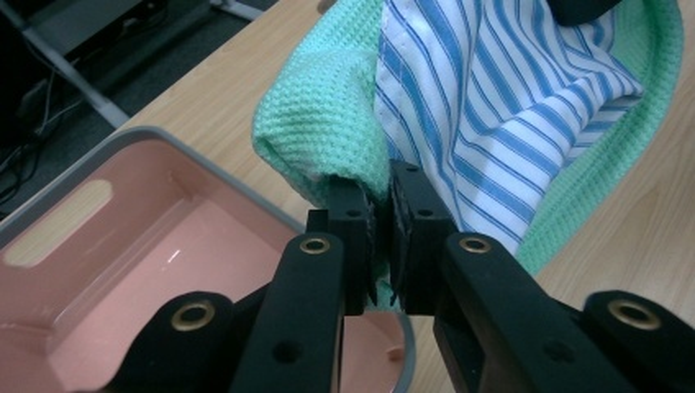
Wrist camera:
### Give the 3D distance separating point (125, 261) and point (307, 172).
28.1 centimetres.

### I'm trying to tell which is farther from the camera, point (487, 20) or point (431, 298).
Point (487, 20).

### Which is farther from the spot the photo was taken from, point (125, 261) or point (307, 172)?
Point (125, 261).

